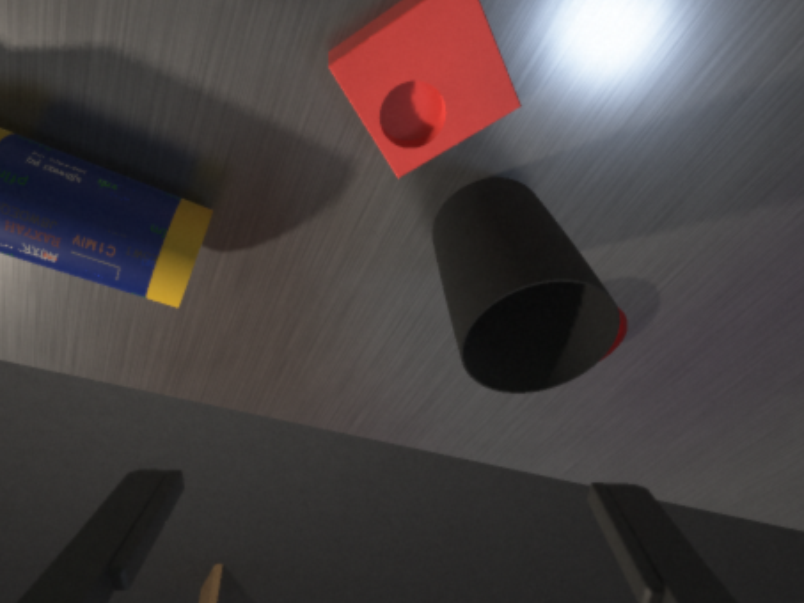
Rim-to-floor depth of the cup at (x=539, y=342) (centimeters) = 8.8 cm
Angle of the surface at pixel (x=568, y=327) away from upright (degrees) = 1 deg
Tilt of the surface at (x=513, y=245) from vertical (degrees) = 1 deg
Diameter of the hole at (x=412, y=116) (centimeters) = 2.9 cm
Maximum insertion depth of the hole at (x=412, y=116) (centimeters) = 0.9 cm
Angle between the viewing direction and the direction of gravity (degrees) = 41 deg
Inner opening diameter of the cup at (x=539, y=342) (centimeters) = 6.5 cm
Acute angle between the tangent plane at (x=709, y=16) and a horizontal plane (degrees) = 0 deg
